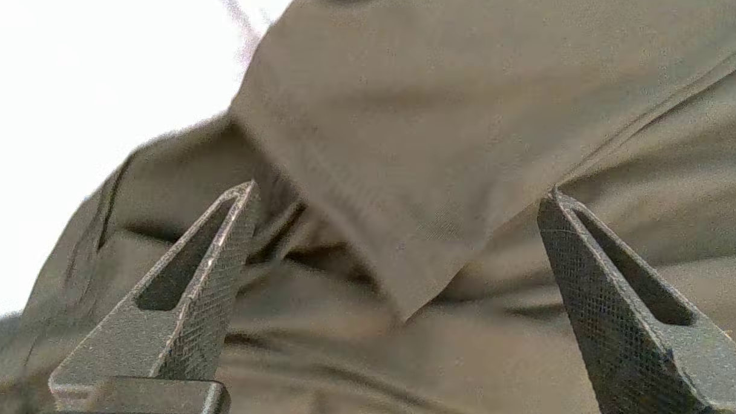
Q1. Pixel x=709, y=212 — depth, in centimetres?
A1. 17.6 cm

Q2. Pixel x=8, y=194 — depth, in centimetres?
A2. 14.4 cm

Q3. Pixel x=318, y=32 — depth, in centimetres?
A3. 14.7 cm

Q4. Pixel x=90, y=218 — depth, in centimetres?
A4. 14.6 cm

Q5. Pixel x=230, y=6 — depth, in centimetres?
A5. 14.3 cm

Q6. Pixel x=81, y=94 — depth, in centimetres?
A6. 14.2 cm

